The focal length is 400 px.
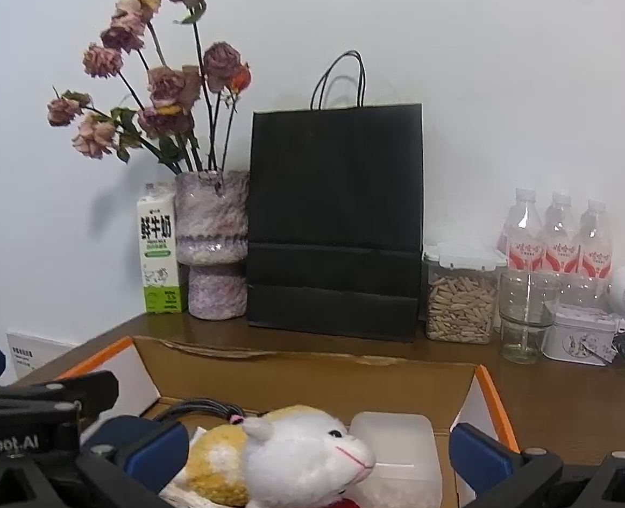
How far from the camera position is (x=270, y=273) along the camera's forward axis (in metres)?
0.60

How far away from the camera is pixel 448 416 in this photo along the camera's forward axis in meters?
0.31

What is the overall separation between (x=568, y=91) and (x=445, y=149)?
0.25 metres

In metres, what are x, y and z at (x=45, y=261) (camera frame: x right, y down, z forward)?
(-0.722, -0.013, 0.916)

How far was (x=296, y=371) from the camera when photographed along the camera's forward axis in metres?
0.33

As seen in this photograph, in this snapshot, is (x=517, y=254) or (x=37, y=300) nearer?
(x=517, y=254)

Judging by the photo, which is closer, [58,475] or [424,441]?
[58,475]

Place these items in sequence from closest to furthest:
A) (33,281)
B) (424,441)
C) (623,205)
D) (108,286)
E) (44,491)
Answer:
(44,491) < (424,441) < (623,205) < (108,286) < (33,281)

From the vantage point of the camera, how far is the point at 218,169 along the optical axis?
1.970 ft

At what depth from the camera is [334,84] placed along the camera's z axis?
63.6 centimetres

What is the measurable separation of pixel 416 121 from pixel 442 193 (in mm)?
156

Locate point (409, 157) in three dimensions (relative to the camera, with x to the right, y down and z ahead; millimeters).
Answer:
(126, -131, 510)

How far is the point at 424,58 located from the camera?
1.924 feet

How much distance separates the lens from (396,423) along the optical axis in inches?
10.44

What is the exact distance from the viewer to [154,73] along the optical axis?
0.49 meters

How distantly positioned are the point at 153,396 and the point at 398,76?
581 millimetres

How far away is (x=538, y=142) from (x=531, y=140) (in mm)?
11

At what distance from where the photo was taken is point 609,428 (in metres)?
0.29

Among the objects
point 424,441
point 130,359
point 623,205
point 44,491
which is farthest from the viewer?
point 623,205

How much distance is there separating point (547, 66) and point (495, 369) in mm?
494

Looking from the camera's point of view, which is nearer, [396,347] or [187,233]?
[396,347]

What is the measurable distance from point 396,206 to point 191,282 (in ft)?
1.17

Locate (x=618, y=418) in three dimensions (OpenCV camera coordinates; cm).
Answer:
(33.1, 15.8, 30.8)
